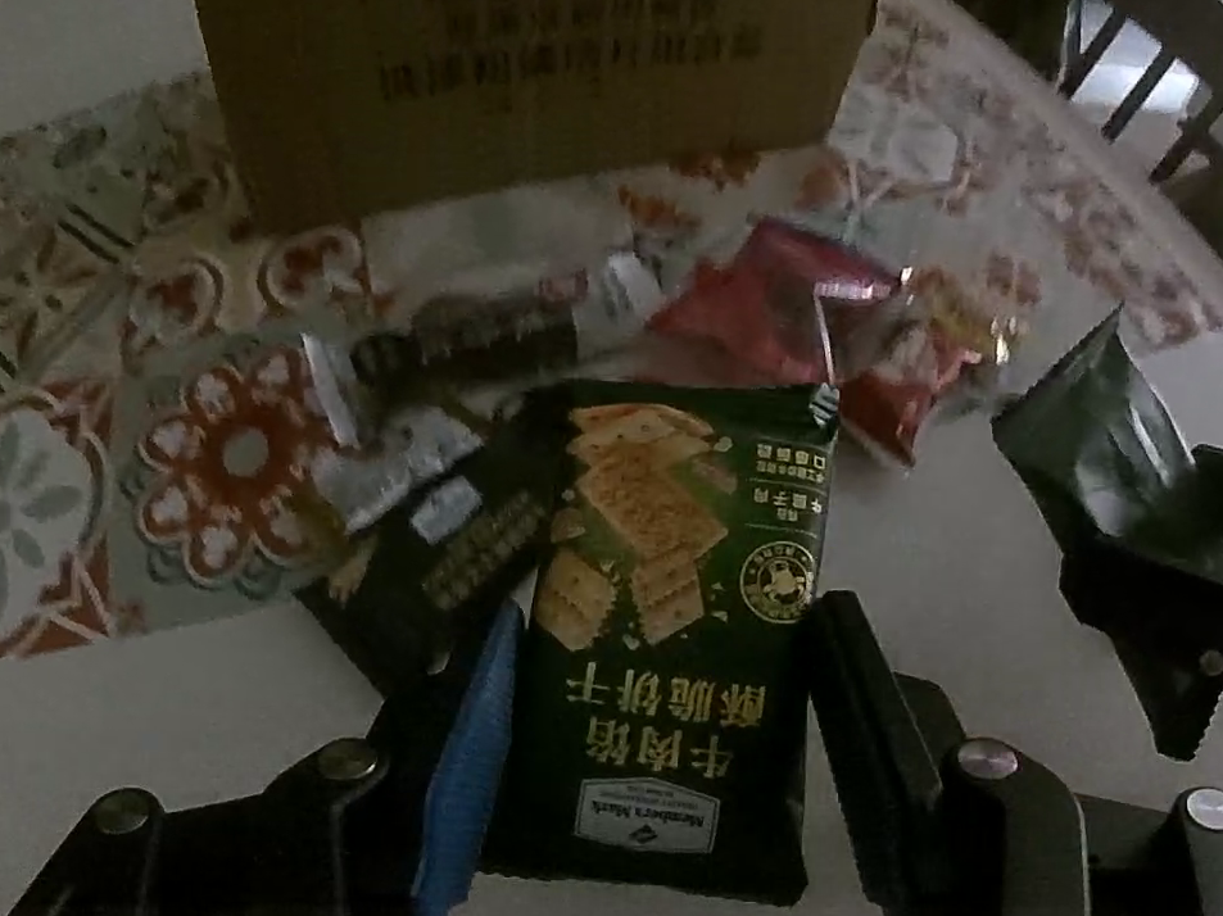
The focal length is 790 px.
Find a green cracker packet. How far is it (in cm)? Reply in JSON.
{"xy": [662, 684], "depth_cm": 11.1}
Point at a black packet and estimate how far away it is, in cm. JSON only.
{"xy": [420, 585], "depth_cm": 17.7}
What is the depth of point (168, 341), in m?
0.222
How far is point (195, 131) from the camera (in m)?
0.288
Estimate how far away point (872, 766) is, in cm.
8.0
